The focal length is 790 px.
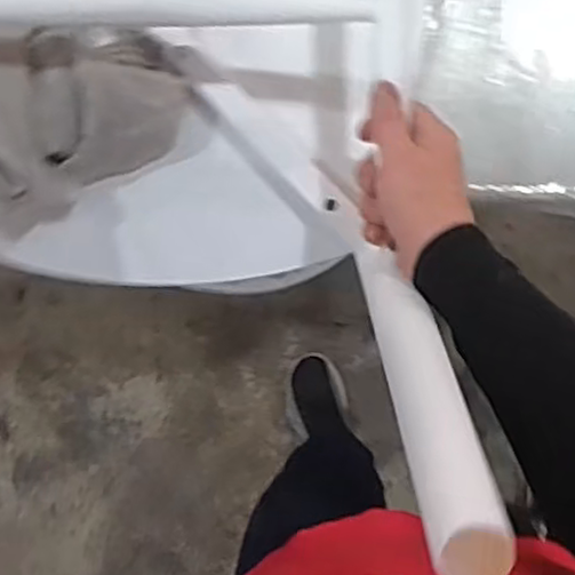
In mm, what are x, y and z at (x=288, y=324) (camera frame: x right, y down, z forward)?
(3, 67, 1386)

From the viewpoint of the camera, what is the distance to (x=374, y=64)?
678 millimetres

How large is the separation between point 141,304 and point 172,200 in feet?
2.640

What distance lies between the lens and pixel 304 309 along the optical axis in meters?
1.383

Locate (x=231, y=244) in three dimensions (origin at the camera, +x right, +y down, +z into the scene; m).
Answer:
(-0.046, -0.034, 0.686)

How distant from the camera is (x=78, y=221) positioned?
69.0cm

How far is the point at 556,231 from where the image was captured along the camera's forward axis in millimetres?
1358

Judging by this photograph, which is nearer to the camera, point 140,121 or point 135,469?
point 140,121

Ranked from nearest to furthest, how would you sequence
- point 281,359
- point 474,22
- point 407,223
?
point 407,223 → point 474,22 → point 281,359

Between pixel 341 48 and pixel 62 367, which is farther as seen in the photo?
pixel 62 367

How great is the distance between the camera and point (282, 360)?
1394 millimetres

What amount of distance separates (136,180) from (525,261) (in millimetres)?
875

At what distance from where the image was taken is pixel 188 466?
1.430 metres

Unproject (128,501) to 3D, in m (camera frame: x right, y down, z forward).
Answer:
(-0.296, 0.401, 1.458)

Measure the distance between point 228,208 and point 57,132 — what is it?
0.142 metres

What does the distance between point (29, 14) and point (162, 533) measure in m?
1.074

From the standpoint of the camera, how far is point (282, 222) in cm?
68.1

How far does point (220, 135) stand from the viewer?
670 mm

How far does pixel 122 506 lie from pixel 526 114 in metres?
1.079

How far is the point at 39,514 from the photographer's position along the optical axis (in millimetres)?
1486

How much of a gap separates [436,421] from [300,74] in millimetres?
390

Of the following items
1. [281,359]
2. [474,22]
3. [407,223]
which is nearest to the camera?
[407,223]
